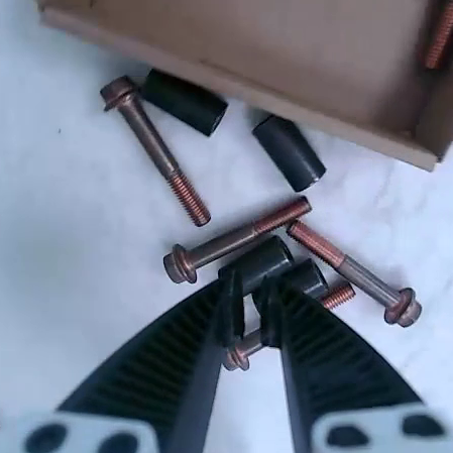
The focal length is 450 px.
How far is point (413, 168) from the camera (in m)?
0.211
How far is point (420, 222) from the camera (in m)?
0.219
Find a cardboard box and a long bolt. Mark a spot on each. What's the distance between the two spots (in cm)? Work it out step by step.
Cardboard box: pixel (318, 52), depth ≈ 19.5 cm
Long bolt: pixel (404, 310), depth ≈ 21.7 cm
Gap across the image ≈ 12.2 cm
Depth gap = 21.7 − 19.5 = 2.2 cm
Total distance = √(gap across the image² + depth gap²) = √(12.2² + 2.2²) = 12.4 cm
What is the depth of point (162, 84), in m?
0.186
